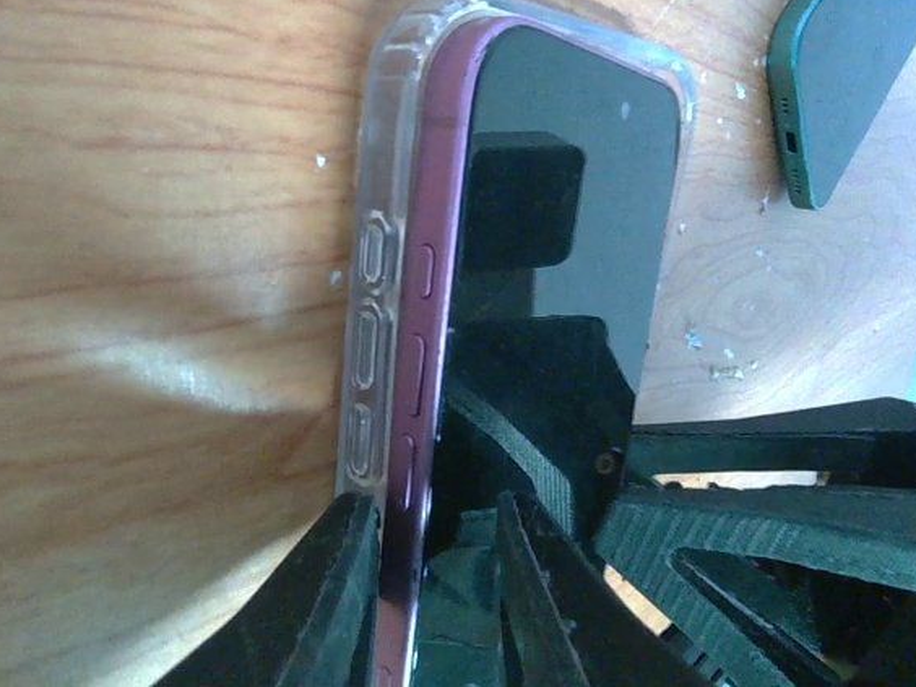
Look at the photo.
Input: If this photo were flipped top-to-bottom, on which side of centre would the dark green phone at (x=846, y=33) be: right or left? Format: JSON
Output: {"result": "right"}
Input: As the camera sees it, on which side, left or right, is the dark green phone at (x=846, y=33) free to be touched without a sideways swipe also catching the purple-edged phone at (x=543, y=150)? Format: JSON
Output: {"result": "right"}
